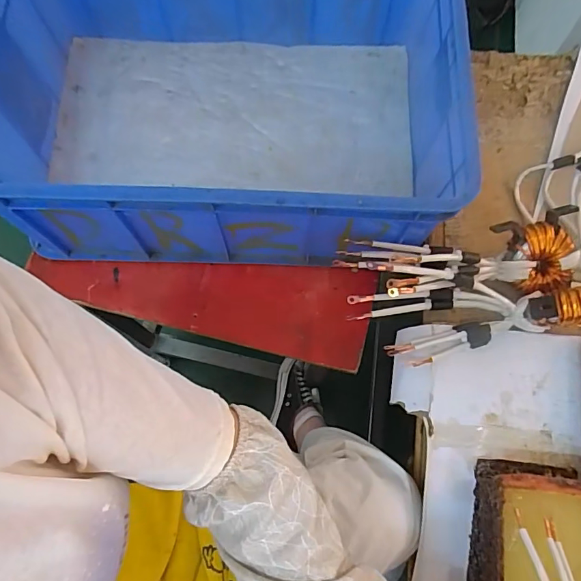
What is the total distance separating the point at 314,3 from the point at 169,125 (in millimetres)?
294

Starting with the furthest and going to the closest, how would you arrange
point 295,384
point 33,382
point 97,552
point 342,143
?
point 295,384 → point 342,143 → point 97,552 → point 33,382

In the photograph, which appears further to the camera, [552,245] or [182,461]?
[552,245]

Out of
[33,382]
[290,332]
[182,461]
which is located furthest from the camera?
[290,332]

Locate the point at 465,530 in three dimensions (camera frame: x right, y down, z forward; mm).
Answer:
(202, 279, 482)

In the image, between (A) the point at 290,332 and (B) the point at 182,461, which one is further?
(A) the point at 290,332

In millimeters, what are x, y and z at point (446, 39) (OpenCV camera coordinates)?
(203, -320, 588)

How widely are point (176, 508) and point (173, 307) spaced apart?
30.5cm

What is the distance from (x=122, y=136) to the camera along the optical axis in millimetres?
717

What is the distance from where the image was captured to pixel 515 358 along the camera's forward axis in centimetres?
55.1

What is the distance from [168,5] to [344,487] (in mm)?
768

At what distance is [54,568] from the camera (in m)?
0.217

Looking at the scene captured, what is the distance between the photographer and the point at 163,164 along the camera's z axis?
0.730m

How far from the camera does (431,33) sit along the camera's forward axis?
0.703m

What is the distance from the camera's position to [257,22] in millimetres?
761

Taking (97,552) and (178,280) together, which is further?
(178,280)

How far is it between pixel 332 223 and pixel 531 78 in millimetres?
444

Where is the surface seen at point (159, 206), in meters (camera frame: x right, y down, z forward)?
(-0.147, -0.092, 0.507)

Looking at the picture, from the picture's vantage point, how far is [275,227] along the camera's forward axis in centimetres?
58.4

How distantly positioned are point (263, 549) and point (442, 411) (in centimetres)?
29.6

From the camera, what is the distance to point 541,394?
0.539m

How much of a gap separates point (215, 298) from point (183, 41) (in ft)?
1.529

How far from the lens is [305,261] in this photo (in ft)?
2.176
